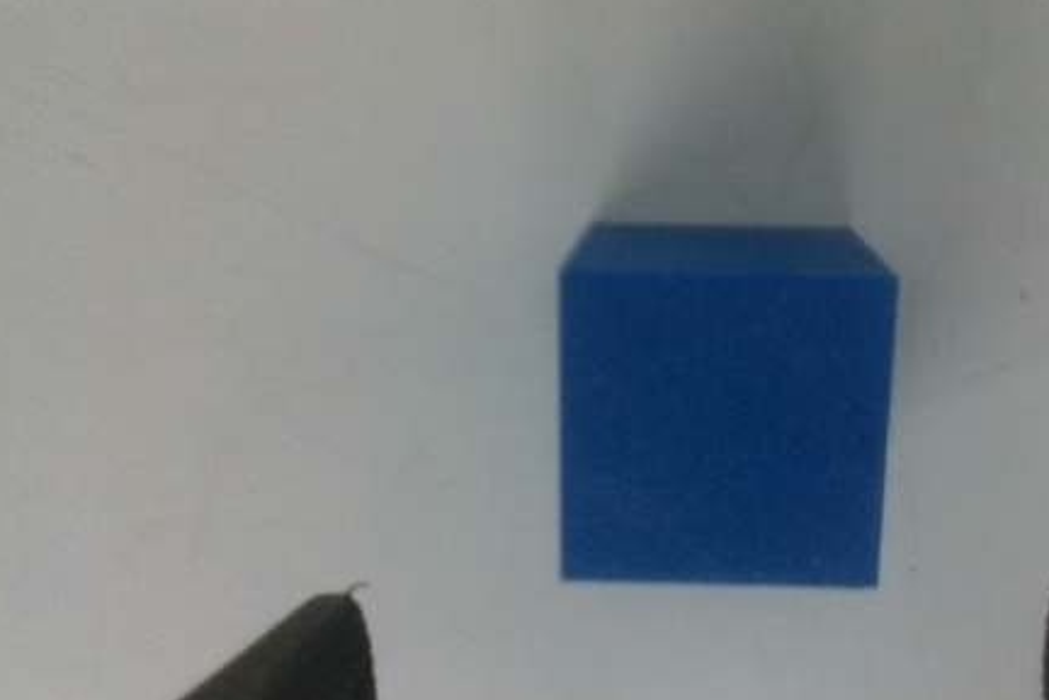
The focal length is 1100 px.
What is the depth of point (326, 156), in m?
0.200
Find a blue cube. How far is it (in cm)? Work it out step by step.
Position in the image: (727, 322)
Edge pixels: (563, 400), (888, 409)
Size in the image = sqrt((888 - 563)^2 + (409 - 400)^2) = 325 px
Real size ≈ 4.8 cm
Depth = focal length * real size / size in the image = 1100 * 4.8 / 325 = 16.2 cm
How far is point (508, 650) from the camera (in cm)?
22.8
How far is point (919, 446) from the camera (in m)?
0.215
